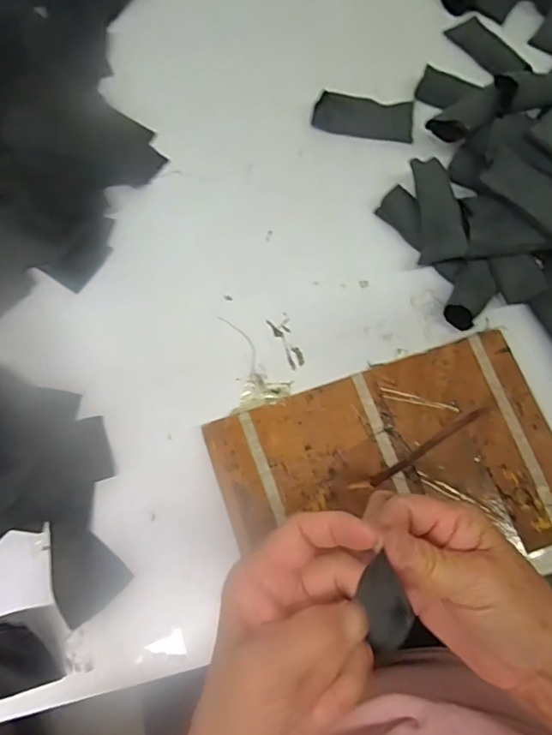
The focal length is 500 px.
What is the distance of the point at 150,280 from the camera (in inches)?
18.70

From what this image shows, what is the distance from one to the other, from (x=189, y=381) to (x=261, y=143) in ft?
0.879

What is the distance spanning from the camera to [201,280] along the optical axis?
47.5 centimetres

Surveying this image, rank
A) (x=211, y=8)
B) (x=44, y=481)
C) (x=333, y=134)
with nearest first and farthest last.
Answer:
(x=44, y=481) < (x=333, y=134) < (x=211, y=8)

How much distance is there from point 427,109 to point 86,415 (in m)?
0.451

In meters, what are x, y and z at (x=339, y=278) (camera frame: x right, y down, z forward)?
(0.059, -0.083, 0.474)

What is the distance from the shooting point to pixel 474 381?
1.415ft

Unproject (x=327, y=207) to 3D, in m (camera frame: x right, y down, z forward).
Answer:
(0.051, -0.156, 0.493)

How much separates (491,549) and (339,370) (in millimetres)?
219

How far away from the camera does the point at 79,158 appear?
480 mm

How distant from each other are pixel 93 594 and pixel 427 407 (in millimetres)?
306

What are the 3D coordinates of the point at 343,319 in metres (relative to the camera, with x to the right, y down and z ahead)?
(0.062, -0.044, 0.462)

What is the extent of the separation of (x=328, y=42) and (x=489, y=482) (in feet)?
1.615

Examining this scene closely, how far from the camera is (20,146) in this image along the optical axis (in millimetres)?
461

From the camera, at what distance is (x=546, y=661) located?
0.235 m

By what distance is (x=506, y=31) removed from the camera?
56.7 cm

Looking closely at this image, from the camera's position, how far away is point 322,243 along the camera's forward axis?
1.584 ft

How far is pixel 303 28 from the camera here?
1.867ft

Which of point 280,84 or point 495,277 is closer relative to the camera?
point 495,277

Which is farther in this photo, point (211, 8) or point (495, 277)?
point (211, 8)

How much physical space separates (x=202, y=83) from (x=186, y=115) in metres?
0.047

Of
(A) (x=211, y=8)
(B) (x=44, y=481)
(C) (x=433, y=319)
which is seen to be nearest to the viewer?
(B) (x=44, y=481)

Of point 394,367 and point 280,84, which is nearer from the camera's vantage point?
point 394,367
